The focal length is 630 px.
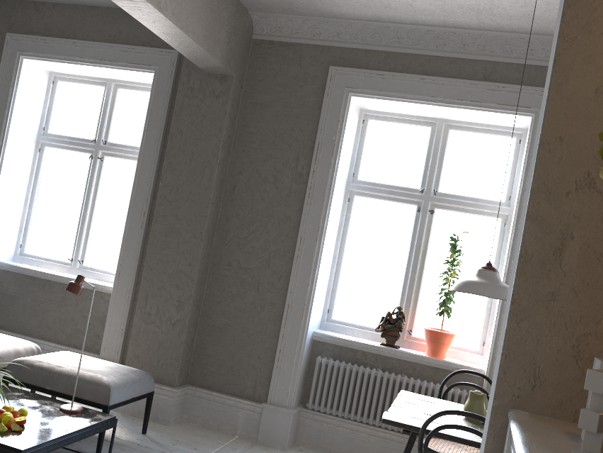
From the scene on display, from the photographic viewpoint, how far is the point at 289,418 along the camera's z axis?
4737mm

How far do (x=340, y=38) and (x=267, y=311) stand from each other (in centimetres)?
221

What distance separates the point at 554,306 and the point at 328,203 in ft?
12.0

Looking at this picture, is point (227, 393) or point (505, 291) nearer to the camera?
point (505, 291)

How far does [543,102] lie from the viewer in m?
1.36

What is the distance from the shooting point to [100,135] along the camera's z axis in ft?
19.4

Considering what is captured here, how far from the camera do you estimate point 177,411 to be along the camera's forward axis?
4.93 metres

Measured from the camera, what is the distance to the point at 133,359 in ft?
16.4

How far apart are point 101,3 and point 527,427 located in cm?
542

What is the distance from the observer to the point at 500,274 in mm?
4809

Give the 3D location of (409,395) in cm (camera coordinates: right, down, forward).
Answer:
(69, 109, 399)

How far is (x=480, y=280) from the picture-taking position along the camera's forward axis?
11.5 feet

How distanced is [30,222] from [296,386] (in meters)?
3.14

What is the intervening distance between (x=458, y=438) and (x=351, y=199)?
96.7 inches

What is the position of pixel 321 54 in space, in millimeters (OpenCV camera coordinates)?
(160, -1354, 4981)

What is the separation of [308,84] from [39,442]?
10.4ft

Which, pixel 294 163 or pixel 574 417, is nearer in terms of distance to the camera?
pixel 574 417

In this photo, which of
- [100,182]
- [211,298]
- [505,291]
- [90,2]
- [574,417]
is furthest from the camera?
[100,182]

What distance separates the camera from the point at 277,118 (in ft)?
16.5

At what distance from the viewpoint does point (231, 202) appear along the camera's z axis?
16.7 ft

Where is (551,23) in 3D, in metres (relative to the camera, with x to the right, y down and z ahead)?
(1.66, -1.35, 4.16)

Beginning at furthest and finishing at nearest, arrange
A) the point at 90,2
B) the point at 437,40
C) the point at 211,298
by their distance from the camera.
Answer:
the point at 90,2, the point at 211,298, the point at 437,40

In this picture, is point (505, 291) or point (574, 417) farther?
point (505, 291)
